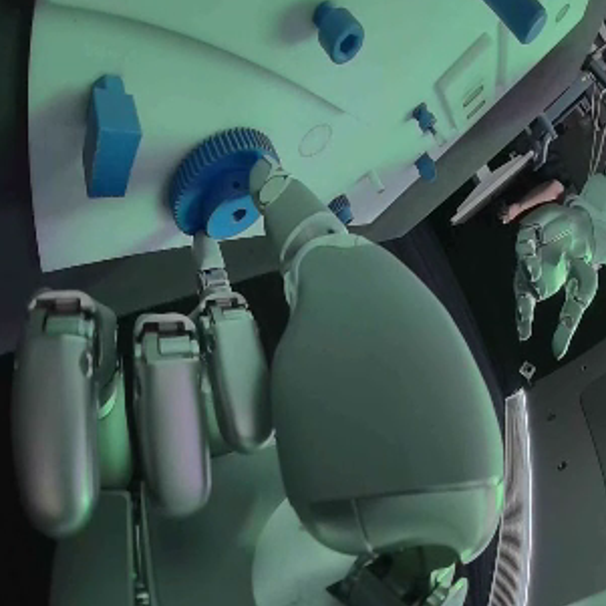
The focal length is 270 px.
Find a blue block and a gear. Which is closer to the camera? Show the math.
Blue block: at (109, 137), depth ≈ 5.8 cm
Gear: at (220, 186), depth ≈ 11.7 cm
Compare the depths: 5.8 < 11.7
Closer to the camera: blue block
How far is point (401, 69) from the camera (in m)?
0.121
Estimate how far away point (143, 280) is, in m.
0.185
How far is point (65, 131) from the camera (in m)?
0.068
